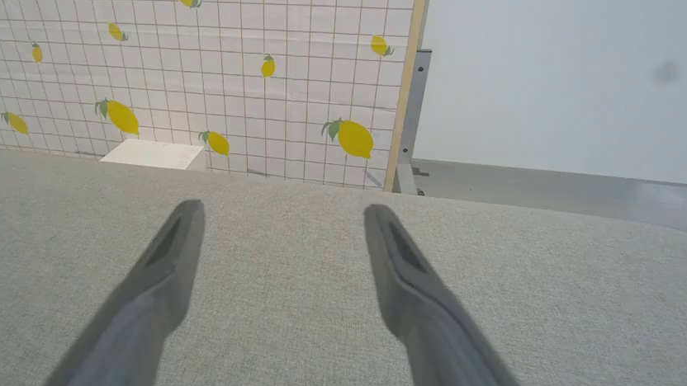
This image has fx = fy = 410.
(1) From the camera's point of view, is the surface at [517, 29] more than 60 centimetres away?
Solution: yes
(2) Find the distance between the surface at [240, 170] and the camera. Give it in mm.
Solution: About 1017 millimetres from the camera.
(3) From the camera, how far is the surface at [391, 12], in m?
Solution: It's 0.806 metres away.
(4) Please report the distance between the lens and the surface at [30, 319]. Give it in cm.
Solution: That's 25.8 centimetres.
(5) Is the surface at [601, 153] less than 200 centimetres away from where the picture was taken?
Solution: yes
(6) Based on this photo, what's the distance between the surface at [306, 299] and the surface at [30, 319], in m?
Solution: Roughly 0.199 metres in a straight line.
